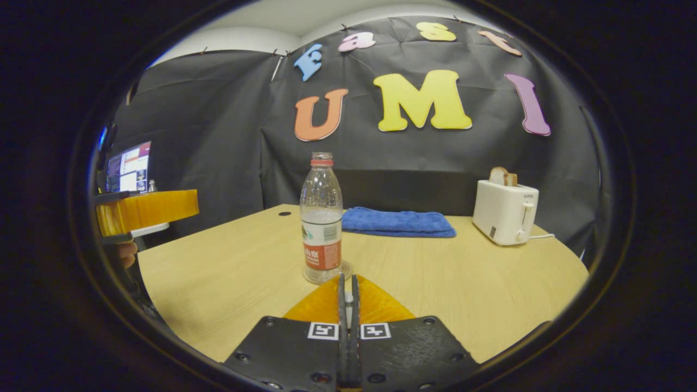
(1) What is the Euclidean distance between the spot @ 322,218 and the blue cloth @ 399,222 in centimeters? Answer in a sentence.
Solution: The spot @ 322,218 and the blue cloth @ 399,222 sit about 33.3 cm from each other.
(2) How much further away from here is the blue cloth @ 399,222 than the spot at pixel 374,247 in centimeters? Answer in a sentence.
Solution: The additional distance from the camera to the blue cloth @ 399,222, beyond the spot at pixel 374,247, is 10.6 cm.
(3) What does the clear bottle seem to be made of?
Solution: It seems to be made of transparent plastic.
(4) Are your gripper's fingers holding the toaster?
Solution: No, the toaster is standing on the table away from your gripper.
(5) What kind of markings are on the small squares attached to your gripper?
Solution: They have black-and-white blocky patterns, like printed tracking markers.
